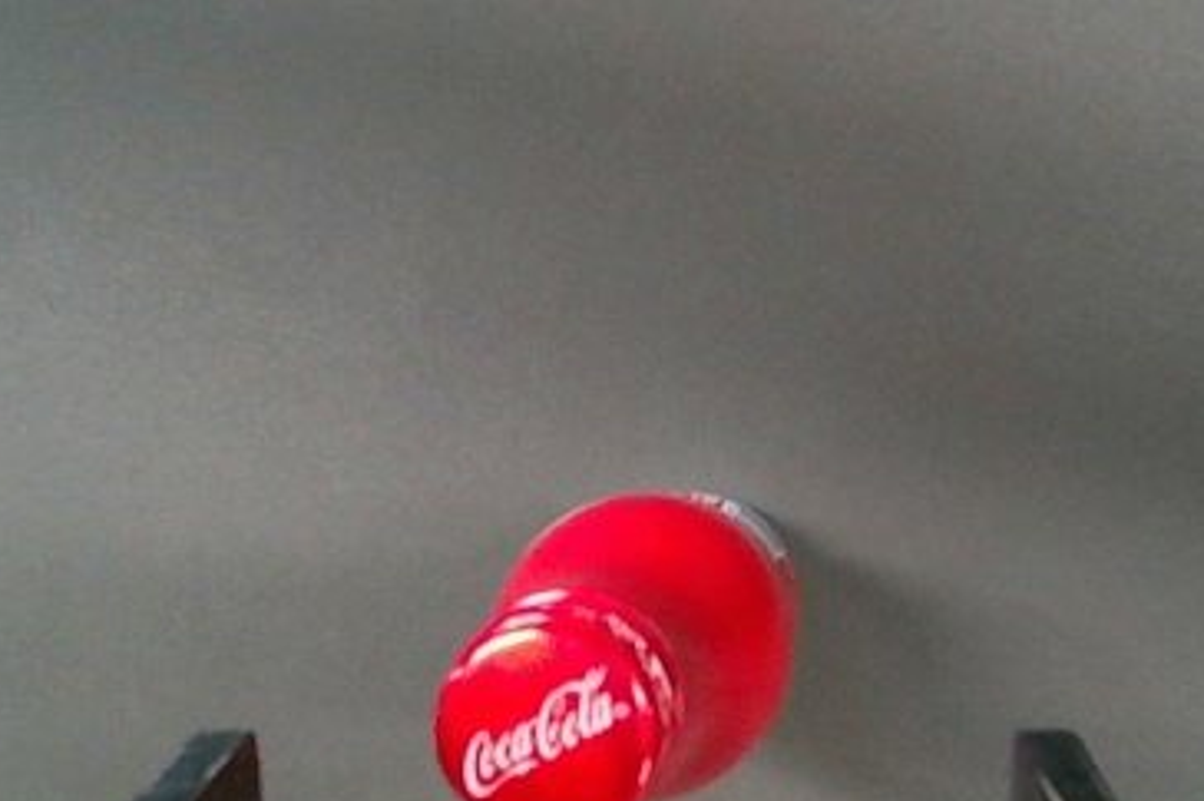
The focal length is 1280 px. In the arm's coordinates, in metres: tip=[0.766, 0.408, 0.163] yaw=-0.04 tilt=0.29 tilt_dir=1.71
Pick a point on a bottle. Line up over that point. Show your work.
Bottle: pixel (613, 673)
Going straight down, the gripper lands at: (623, 754)
Offset right in the picture ≈ 0.001 m
Offset up in the picture ≈ 0.011 m
Picture right, in the arm's axes = (cos(yaw), sin(yaw)) = (cos(-0.04), sin(-0.04)) = (0.999, -0.040)
Picture up, in the arm's axes = (-sin(yaw), cos(yaw)) = (0.040, 0.999)
Move = offset right × picture right + offset up × picture up = 0.001 × (0.999, -0.040) + 0.011 × (0.040, 0.999) = (0.001, 0.011) m
Target = tip + move = (0.766, 0.408) + (0.001, 0.011) = (0.767, 0.419) m
Length of the move = √(0.001² + 0.011²) = 0.011 m
Lined up to begin with (within 0.02 m)? 0.011 < 0.02, so yes
